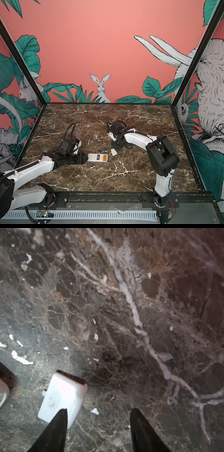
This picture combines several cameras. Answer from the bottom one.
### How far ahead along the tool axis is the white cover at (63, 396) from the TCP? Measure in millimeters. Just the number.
23

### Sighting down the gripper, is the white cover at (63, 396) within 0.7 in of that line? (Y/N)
N

